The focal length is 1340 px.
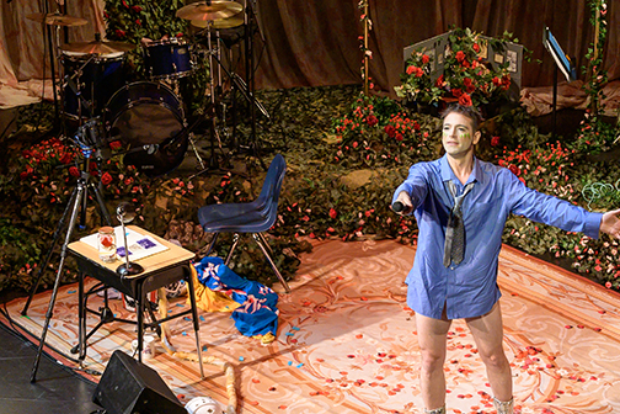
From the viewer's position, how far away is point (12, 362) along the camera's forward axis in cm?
654

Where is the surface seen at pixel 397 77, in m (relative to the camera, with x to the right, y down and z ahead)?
(0.74, -1.09, 11.23)

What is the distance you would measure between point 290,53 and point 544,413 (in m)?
5.88

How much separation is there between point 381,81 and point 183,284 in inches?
171

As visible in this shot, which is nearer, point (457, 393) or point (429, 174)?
point (429, 174)

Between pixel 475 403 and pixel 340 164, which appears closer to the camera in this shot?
pixel 475 403

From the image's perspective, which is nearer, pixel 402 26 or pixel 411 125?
pixel 411 125

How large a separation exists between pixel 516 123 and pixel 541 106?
1596mm

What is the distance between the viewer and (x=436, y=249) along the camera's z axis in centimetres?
525

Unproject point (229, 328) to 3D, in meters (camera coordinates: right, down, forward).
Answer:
(-0.42, 0.63, 6.91)

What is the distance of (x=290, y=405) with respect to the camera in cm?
608

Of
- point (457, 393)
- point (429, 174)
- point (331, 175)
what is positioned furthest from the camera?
point (331, 175)

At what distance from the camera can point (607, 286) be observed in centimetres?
725

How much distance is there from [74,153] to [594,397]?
3.59 metres

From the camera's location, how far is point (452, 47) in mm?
9029

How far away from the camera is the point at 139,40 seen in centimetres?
879

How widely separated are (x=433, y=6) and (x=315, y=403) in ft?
19.5

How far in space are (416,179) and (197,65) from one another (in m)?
3.74

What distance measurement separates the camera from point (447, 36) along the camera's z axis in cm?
911

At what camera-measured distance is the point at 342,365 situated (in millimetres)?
6485

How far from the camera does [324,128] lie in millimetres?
9443

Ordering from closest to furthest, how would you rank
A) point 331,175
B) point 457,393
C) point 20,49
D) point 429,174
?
point 429,174, point 457,393, point 331,175, point 20,49

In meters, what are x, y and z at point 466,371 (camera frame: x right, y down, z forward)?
(0.75, 0.79, 6.37)
